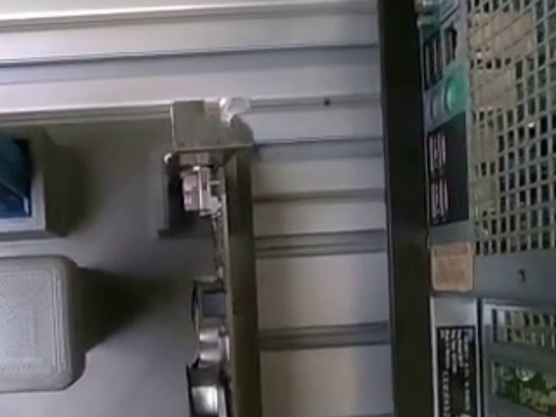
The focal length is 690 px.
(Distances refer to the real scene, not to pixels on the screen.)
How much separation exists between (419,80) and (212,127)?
0.14 meters

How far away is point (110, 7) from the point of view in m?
0.29

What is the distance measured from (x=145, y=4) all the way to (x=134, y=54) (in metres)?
0.02

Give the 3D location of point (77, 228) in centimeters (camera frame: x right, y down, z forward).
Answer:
(-8.1, 0.8, 27.2)

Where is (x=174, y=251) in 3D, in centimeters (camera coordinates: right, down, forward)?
(-4.2, 1.7, 27.7)

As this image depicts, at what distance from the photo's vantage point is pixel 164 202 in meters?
0.24

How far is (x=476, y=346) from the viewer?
28.0cm

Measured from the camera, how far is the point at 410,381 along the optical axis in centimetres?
27.7

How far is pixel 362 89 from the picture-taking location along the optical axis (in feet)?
1.00

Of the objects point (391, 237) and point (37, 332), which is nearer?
point (37, 332)

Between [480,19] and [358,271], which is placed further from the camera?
[358,271]

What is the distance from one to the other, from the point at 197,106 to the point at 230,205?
0.06 meters

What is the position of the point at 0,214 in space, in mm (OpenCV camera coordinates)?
(-101, 2, 242)

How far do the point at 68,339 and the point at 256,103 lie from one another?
178 millimetres

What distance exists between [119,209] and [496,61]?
0.15 m

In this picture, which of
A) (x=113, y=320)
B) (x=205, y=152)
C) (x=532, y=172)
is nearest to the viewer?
(x=205, y=152)

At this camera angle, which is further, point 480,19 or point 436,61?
point 436,61

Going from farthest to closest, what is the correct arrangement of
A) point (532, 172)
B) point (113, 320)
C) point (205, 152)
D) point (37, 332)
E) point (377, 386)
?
1. point (377, 386)
2. point (113, 320)
3. point (532, 172)
4. point (205, 152)
5. point (37, 332)

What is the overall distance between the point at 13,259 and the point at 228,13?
0.620 feet

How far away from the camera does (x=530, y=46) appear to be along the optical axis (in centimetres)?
20.8

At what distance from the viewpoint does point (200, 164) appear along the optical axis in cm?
20.5

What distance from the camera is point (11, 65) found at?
0.29 meters

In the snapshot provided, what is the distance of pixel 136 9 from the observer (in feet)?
0.97
